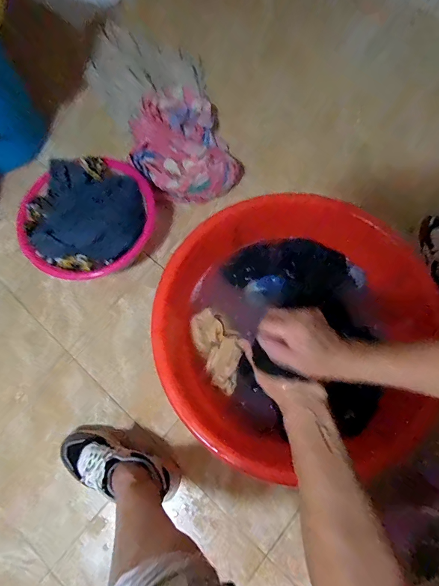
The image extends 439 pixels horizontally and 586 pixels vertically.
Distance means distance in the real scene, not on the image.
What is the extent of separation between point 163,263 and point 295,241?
1.084ft

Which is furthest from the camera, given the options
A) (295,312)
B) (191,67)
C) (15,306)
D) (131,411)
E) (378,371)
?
(191,67)

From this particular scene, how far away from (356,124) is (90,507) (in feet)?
3.754

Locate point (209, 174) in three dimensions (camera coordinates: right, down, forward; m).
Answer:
(-0.025, -0.284, 0.765)

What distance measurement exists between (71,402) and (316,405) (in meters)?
0.566

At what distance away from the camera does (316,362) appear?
1.233ft

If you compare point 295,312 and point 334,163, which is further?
point 334,163

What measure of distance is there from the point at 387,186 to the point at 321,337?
2.672ft

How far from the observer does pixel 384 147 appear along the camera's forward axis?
2.967 feet

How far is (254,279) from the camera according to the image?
0.725 metres

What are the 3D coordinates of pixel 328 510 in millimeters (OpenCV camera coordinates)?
(105, 208, 304)

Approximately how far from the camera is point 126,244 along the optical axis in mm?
741

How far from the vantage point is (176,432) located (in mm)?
674

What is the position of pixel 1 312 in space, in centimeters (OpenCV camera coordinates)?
(-53.1, 4.6, 77.3)

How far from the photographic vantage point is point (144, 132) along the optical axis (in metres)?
0.837

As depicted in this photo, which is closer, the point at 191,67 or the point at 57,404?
the point at 57,404

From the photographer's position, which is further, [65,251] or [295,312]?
[65,251]

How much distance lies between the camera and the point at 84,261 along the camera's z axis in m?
0.714

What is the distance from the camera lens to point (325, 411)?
0.376 m

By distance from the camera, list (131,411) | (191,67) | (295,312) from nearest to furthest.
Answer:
(295,312)
(131,411)
(191,67)

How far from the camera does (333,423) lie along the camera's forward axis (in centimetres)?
36.8

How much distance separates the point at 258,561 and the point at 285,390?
1.487 feet

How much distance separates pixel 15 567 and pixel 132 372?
41.1 cm
